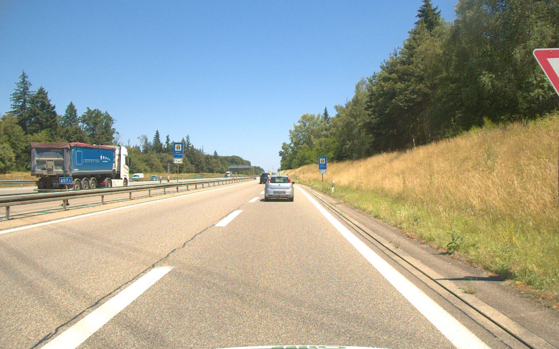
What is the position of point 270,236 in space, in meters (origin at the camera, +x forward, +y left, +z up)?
(11.58, 0.34, -1.51)

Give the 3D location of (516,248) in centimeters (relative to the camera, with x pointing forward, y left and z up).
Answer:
(769, -380, -120)

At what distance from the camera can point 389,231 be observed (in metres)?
12.5

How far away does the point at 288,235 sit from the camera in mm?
11813

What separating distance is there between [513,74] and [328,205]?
2565cm

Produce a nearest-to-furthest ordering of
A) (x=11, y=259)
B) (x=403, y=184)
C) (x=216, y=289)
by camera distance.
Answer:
1. (x=216, y=289)
2. (x=11, y=259)
3. (x=403, y=184)

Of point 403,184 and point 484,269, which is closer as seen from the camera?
point 484,269

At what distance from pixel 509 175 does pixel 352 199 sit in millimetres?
10933

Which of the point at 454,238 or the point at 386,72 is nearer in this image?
the point at 454,238

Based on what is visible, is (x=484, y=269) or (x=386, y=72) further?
(x=386, y=72)

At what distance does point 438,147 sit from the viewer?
1060 inches

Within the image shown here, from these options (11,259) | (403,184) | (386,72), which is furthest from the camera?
(386,72)

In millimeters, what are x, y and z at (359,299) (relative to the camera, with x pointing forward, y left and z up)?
(5816, -931, -1514)

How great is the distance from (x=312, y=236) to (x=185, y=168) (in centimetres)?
2898

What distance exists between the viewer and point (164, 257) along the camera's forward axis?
28.9 feet

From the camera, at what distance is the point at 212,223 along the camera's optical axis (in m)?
14.5

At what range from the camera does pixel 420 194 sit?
61.3 ft

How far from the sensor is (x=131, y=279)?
6.96m

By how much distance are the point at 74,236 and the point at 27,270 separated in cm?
398

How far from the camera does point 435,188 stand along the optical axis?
17693 millimetres

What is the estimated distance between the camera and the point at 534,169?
12.5 meters

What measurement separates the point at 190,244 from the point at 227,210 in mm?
8817

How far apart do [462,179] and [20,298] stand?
14.5 meters
